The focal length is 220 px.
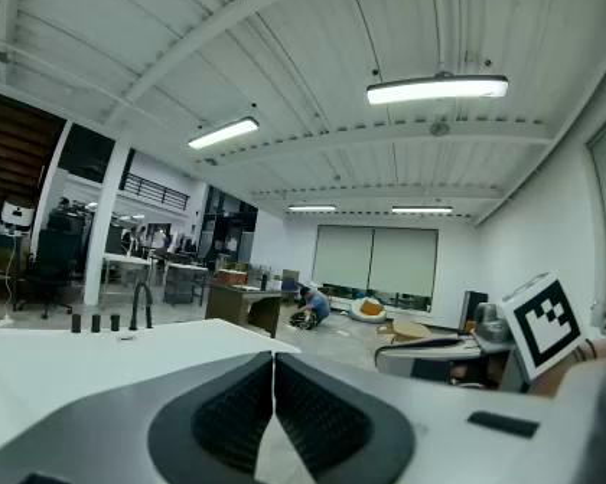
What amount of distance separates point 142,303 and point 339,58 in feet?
14.326

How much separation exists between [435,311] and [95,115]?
26.923 ft

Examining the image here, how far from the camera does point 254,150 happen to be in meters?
3.412

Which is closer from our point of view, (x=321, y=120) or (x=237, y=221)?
(x=321, y=120)

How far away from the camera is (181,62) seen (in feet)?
5.523

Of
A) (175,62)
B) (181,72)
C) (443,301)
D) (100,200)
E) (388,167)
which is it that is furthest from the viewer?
(443,301)

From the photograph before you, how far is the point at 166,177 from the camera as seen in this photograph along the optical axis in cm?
523.2

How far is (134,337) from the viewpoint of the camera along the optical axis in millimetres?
888

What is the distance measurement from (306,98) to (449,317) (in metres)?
6.006

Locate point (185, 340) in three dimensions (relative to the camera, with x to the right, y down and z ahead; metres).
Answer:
(-0.653, 0.567, 1.058)

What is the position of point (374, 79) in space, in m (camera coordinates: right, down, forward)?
(0.753, -1.607, 1.884)

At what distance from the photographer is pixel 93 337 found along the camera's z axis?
0.697 m

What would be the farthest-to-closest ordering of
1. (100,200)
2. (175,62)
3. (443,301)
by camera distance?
(443,301) > (100,200) > (175,62)

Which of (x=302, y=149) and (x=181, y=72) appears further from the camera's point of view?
(x=302, y=149)

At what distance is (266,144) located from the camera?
130.91 inches

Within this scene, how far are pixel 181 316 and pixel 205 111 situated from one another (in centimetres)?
321.5

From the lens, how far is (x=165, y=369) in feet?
2.396

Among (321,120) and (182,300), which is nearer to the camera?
(321,120)

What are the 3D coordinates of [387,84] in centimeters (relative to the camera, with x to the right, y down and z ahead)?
(75.6, -134.0, 161.6)

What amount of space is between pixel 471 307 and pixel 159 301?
264.48 inches

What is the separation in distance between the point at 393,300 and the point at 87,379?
6239 millimetres

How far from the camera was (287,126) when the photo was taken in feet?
9.231

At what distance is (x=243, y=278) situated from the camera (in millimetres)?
5024
